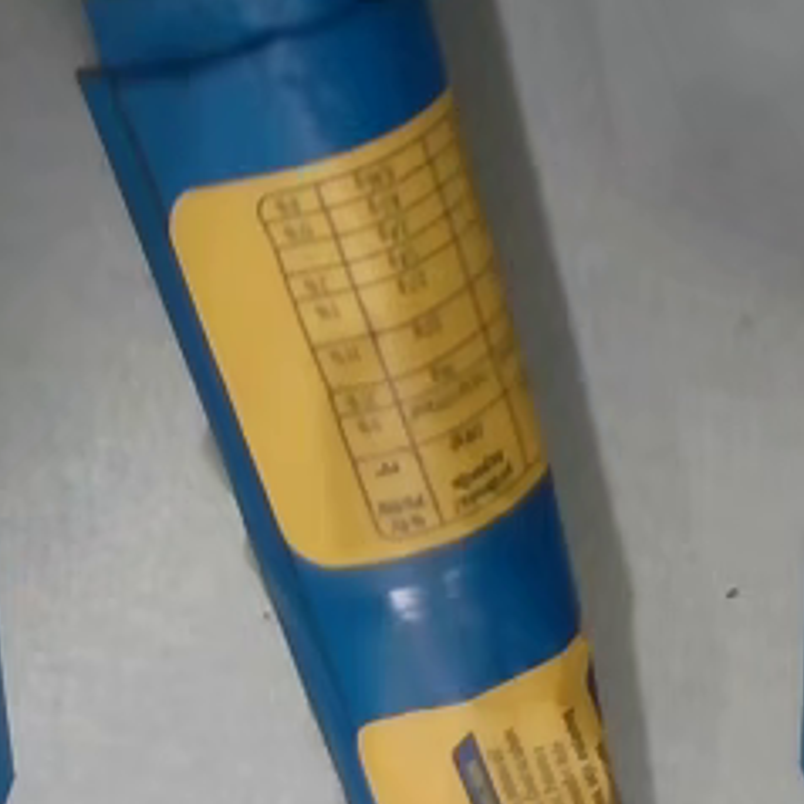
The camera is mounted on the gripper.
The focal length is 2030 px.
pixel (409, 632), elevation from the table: 2.7 centimeters.
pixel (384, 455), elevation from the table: 2.8 centimeters.
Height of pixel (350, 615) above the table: 2.6 centimeters.
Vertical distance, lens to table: 24.3 centimeters.
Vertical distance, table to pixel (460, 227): 2.2 centimeters.
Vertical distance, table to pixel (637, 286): 0.0 centimeters.
